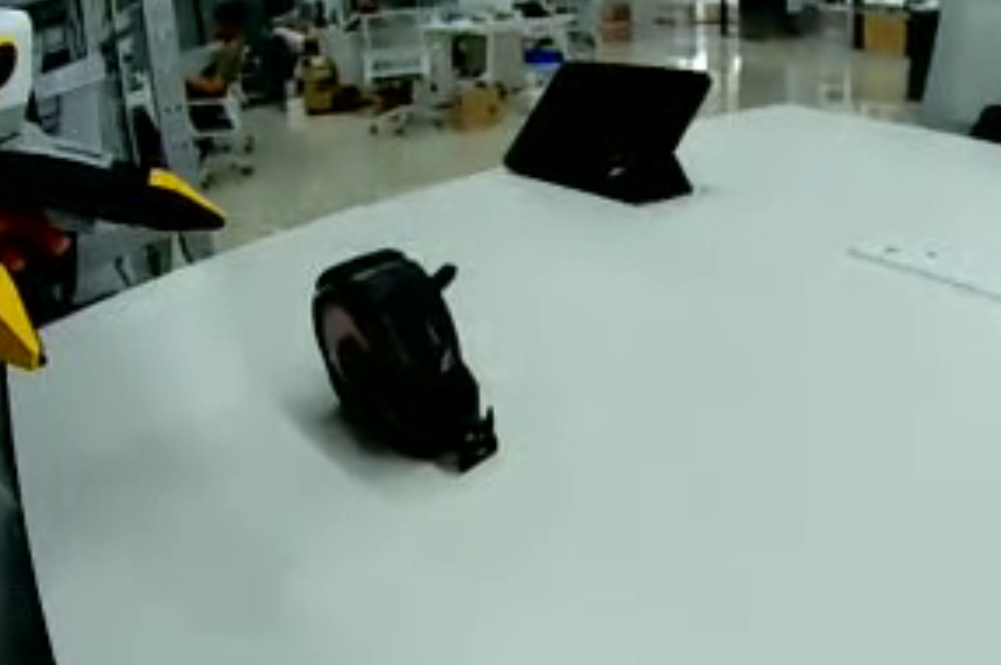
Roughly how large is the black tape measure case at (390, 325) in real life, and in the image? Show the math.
True size ~ 9.6 cm
Edges: (371, 252), (424, 455)
Size in pixels = sqrt((424 - 371)**2 + (455 - 252)**2) = 210 px
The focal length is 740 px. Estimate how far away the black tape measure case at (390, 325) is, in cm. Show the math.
Depth = focal length * true size / size in pixels = 740 * 9.6 / 210 = 33.8 cm
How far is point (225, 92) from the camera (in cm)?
317.8
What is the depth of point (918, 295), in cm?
48.2
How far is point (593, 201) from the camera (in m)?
0.673
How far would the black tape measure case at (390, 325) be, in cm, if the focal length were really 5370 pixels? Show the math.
Depth = focal length * true size / size in pixels = 5370 * 9.6 / 210 = 245.5 cm
